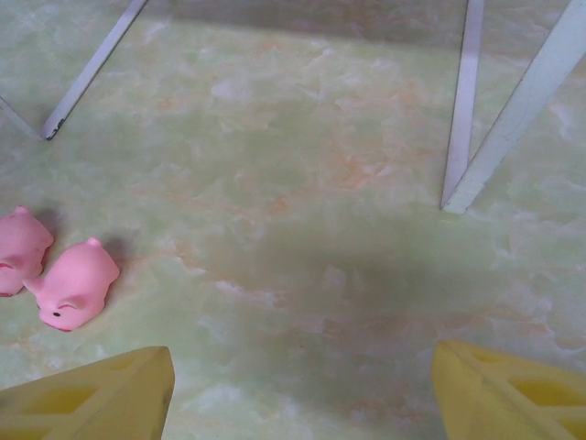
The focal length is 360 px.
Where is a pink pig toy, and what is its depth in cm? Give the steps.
Position in the image: (71, 292)
Opposite edges: (56, 261), (95, 315)
Apparent size = sqrt((95 - 56)**2 + (315 - 261)**2) = 67 px
Real size ~ 3.5 cm
Distance from the camera = focal length * real size / apparent size = 360 * 3.5 / 67 = 18.8 cm
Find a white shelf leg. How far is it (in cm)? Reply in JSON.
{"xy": [562, 50], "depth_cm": 10.5}
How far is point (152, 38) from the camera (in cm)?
29.5
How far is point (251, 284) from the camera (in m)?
0.198
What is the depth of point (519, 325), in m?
0.178
